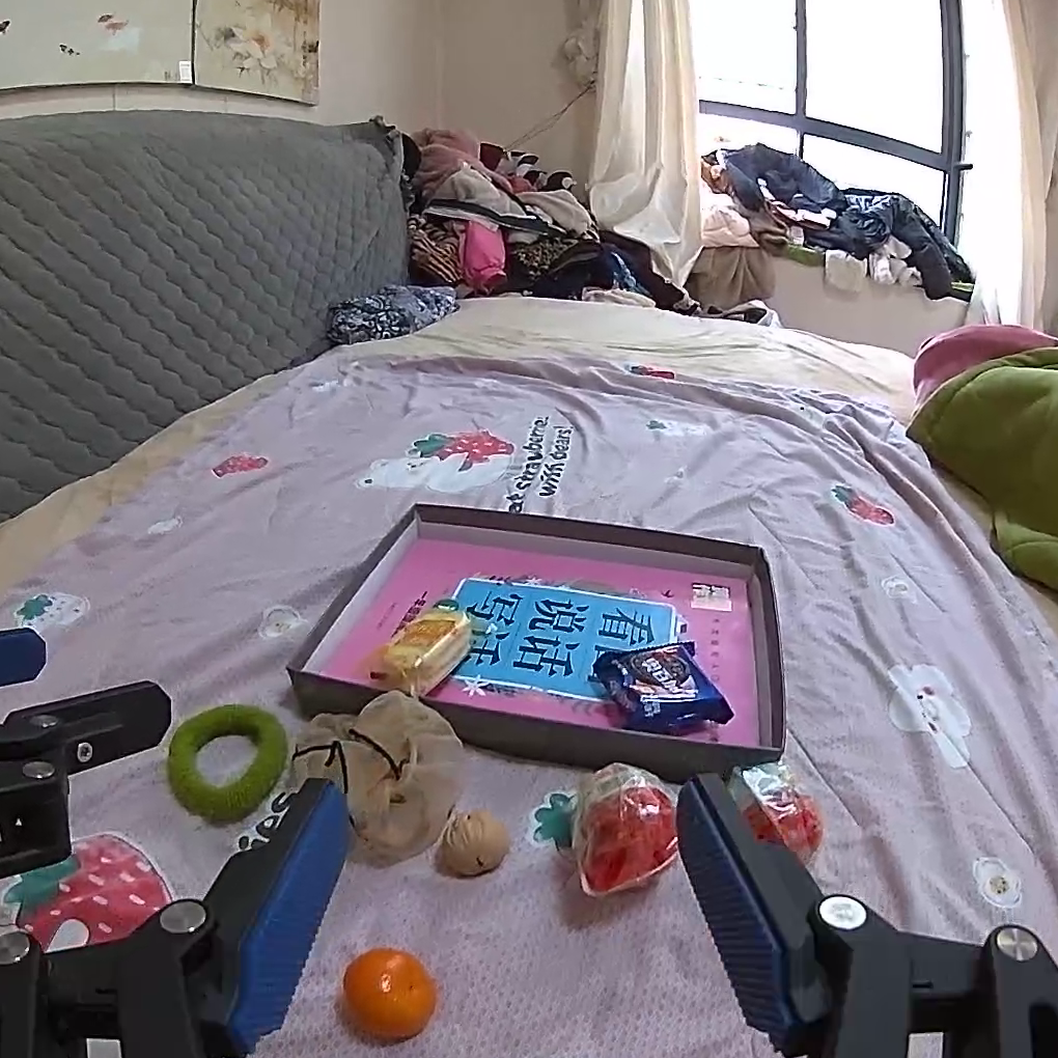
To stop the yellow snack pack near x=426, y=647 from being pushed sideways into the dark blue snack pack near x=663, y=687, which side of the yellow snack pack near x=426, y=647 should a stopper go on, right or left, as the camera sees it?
Right

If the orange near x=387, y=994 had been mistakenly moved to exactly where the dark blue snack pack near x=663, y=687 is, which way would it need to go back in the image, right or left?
Left

